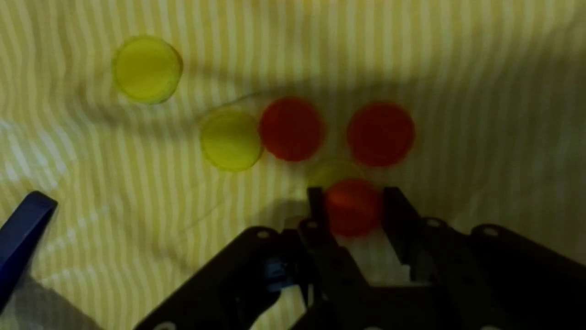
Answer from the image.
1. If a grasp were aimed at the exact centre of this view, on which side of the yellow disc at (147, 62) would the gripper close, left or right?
right
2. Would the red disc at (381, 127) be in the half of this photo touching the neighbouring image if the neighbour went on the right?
yes
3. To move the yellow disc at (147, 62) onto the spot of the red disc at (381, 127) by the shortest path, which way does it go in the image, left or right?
right
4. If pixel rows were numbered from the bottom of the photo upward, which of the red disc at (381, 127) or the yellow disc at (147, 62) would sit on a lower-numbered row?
the red disc
